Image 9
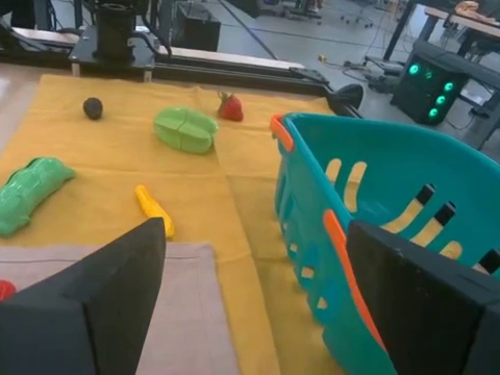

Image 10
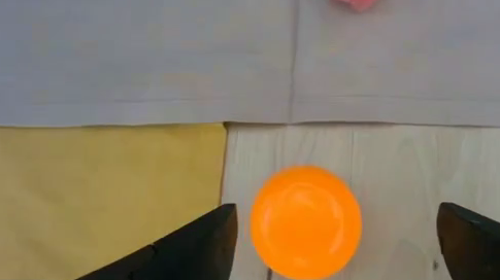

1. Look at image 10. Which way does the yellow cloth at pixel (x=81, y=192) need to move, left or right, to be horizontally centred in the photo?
right
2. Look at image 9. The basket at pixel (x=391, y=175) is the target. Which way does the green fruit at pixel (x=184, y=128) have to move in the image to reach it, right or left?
right
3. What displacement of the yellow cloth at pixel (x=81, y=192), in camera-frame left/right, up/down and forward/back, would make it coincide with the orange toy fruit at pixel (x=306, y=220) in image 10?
right: 117 mm, down: 8 mm, back: 37 mm
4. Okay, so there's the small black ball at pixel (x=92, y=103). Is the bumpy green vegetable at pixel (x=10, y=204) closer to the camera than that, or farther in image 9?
closer
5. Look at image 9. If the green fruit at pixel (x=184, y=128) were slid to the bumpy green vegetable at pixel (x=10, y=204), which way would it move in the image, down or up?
down
